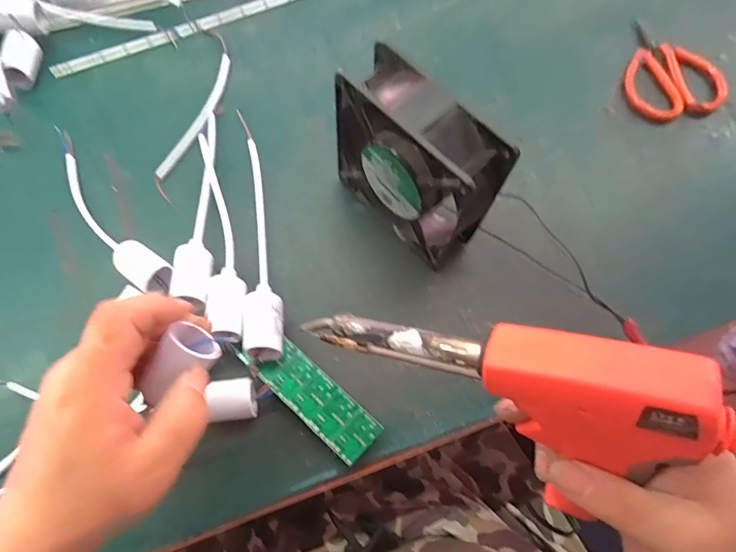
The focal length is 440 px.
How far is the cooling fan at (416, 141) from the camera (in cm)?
32.2
